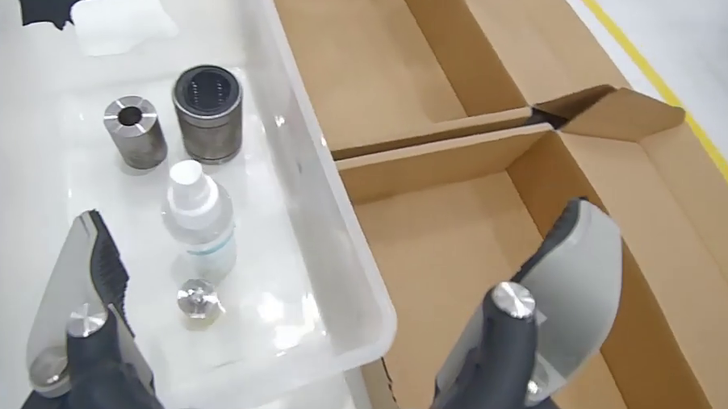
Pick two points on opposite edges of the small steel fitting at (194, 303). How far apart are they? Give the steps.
Real size ≈ 2.3 cm
Opposite edges: (182, 310), (216, 293)
Size in the image = √((216 - 182)² + (310 - 293)²) = 38 px
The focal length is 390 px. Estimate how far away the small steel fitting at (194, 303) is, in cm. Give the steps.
Distance from the camera = focal length × real size / size in the image = 390 × 2.3 / 38 = 23.6 cm
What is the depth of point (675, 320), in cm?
27.0
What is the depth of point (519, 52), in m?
0.391
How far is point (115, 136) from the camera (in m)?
0.285
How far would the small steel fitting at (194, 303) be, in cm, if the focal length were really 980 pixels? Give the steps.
Distance from the camera = focal length × real size / size in the image = 980 × 2.3 / 38 = 59.3 cm
